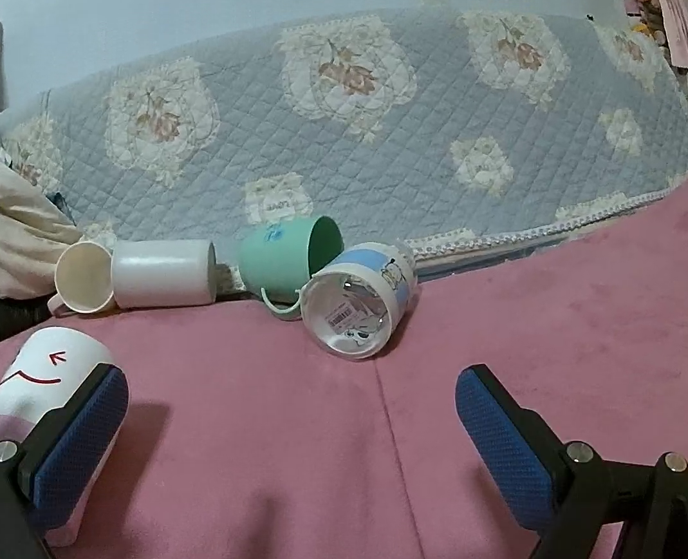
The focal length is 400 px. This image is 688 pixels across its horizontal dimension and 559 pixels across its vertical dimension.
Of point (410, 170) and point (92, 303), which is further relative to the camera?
point (410, 170)

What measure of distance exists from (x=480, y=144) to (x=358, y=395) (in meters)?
0.41

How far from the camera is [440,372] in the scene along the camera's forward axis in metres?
0.27

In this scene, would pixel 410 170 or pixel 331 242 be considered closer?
pixel 331 242

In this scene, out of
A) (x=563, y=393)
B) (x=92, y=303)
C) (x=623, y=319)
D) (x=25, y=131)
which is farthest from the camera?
(x=25, y=131)

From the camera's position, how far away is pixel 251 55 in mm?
500

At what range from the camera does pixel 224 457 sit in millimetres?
205

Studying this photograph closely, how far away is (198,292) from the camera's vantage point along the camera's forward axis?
399 mm

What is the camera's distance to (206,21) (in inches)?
21.13

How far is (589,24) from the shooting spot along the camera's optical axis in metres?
0.51

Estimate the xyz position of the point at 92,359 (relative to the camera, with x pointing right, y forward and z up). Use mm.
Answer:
(-134, 181, -46)

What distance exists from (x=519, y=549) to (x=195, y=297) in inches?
14.65

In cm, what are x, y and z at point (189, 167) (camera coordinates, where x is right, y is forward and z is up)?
(-21.9, 51.8, 15.9)

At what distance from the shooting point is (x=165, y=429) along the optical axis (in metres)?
0.22

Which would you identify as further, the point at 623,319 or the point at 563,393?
the point at 623,319

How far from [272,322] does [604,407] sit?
0.29m

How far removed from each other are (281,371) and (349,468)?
0.11 metres

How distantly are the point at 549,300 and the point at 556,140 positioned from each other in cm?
33.5

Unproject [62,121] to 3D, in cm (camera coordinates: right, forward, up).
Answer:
(-46.4, 49.9, 26.1)

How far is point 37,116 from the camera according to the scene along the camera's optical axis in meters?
0.49

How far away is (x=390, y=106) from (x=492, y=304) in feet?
1.06

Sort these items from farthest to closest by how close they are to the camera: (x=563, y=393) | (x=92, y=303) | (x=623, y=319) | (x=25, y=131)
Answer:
(x=25, y=131) → (x=92, y=303) → (x=623, y=319) → (x=563, y=393)

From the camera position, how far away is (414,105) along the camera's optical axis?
51.4 centimetres
